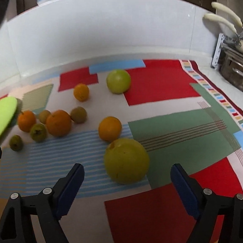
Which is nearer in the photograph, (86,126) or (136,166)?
(136,166)

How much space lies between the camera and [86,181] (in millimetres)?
139

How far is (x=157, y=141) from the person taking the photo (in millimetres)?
176

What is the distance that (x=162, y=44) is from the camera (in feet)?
1.153

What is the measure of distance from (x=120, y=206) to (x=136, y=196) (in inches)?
0.85

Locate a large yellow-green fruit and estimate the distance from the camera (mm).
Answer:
[126, 160], 112 mm

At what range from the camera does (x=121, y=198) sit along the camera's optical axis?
12.4cm

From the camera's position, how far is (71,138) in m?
0.185

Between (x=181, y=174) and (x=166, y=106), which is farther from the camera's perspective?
(x=166, y=106)

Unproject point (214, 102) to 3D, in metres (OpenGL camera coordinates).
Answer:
(0.219, 0.049, -0.242)

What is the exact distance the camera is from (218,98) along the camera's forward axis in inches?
9.99

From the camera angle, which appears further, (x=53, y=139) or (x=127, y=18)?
(x=127, y=18)

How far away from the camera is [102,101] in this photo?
246mm

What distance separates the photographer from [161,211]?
0.110 meters

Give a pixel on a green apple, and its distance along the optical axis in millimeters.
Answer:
(118, 81), 234 millimeters

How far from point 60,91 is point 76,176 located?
251mm

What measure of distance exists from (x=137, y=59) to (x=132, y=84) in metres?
0.126

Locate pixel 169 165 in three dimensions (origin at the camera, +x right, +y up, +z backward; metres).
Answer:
(0.061, -0.055, -0.149)

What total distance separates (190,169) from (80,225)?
0.151 meters

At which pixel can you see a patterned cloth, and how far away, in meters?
[178,135], 0.181 meters
